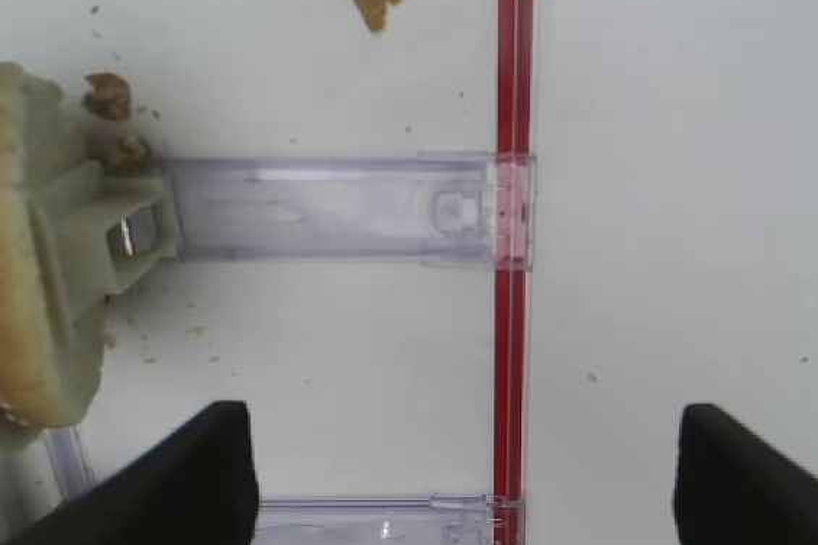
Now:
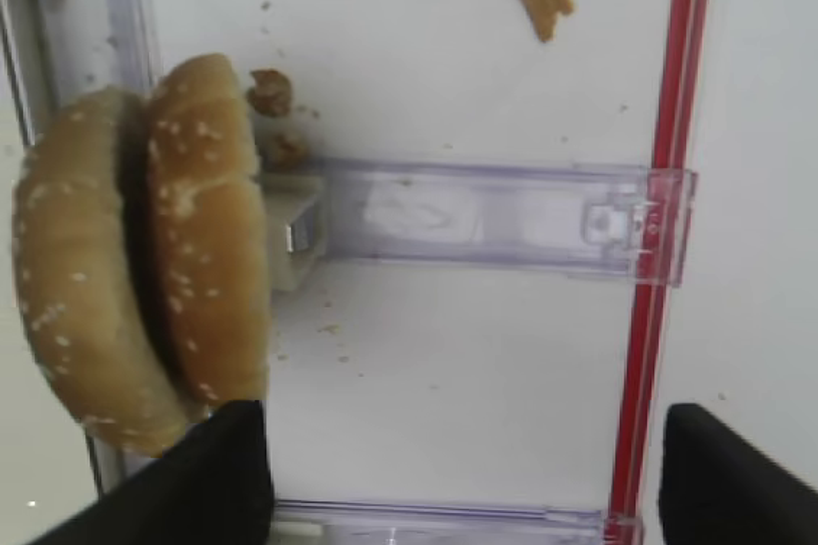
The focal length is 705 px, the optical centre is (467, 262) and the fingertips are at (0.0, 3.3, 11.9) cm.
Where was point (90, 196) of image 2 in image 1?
out of view
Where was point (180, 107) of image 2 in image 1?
out of view
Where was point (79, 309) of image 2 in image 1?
out of view
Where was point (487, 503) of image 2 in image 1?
[371, 493]
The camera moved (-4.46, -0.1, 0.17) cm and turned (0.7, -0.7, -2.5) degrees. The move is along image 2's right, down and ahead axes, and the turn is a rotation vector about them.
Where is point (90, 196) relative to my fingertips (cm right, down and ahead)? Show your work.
Same point in image 1: out of view, so can't triangulate
Estimated depth ≈ 14.1 cm
Right of the camera = (x - centre x) · depth / focal length = (90 - 467) · 14.1 / 705 = -7.5 cm
Down from the camera = (y - centre y) · depth / focal length = (196 - 262) · 14.1 / 705 = -1.3 cm
Offset = (right, down, depth) - fingertips = (-7.5, -1.3, 14.1) - (0.0, 3.3, 11.9) = (-7.5, -4.6, 2.2) cm
If I closed now, would that point be between the fingertips? no
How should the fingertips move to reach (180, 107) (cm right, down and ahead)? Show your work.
Same point in image 1: out of view, so can't triangulate
Estimated depth ≈ 14.8 cm
Right of the camera = (x - centre x) · depth / focal length = (180 - 467) · 14.8 / 705 = -6.0 cm
Down from the camera = (y - centre y) · depth / focal length = (107 - 262) · 14.8 / 705 = -3.3 cm
Offset = (right, down, depth) - fingertips = (-6.0, -3.3, 14.8) - (0.0, 3.3, 11.9) = (-6.0, -6.6, 2.9) cm
If I closed now, would that point be between the fingertips? no
